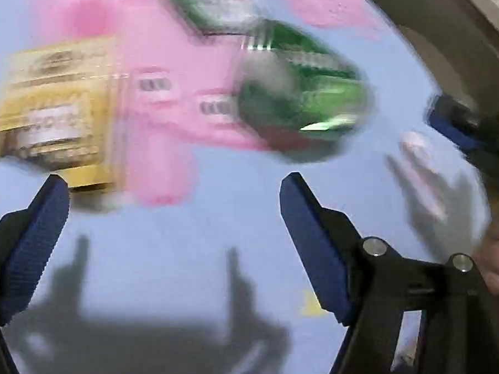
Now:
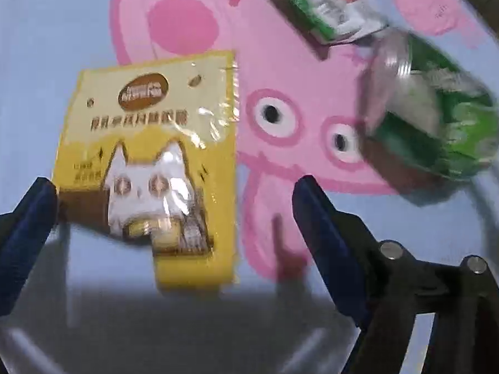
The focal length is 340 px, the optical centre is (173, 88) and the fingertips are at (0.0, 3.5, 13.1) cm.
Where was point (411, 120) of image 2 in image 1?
[265, 87]
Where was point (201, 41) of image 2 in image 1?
[105, 31]
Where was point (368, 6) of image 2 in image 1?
[253, 3]
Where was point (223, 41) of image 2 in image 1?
[122, 31]
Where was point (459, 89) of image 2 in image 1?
[319, 65]
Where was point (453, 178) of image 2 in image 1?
[316, 136]
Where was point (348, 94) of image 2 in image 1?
[221, 71]
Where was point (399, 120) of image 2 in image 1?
[256, 88]
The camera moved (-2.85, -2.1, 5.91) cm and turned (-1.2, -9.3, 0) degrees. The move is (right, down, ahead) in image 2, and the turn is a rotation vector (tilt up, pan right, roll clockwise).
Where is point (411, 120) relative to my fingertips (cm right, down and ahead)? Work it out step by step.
Same point in image 1: (265, 87)
Lens distortion: too large to triangulate
Depth ~ 14.2 cm
Right of the camera ~ 12.2 cm
Down from the camera ~ 1.6 cm
Offset = (right, down, depth) - fingertips = (12.2, 1.6, 14.2) - (0.0, 3.5, 13.1) = (12.2, -1.9, 1.1) cm
Between the fingers? no
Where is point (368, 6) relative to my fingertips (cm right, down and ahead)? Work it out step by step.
Same point in image 1: (253, 3)
Lens distortion: too large to triangulate
Depth ~ 21.5 cm
Right of the camera ~ 14.3 cm
Down from the camera ~ -6.0 cm
Offset = (right, down, depth) - fingertips = (14.3, -6.0, 21.5) - (0.0, 3.5, 13.1) = (14.3, -9.5, 8.4) cm
Between the fingers? no
